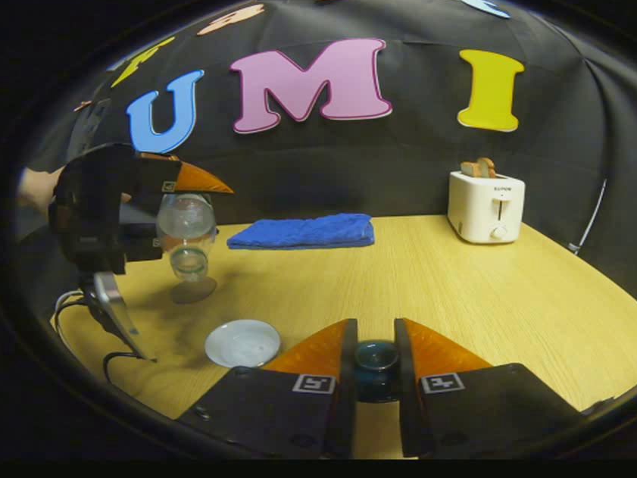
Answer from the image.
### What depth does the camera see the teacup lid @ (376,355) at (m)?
Somewhere near 0.107 m.

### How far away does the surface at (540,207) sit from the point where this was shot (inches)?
Somewhere near 21.0 in.

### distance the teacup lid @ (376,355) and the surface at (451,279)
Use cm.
That's roughly 31.6 cm.

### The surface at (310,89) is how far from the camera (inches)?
Around 19.1 in.

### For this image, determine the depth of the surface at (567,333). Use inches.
The depth is 6.3 in.

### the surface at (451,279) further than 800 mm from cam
no

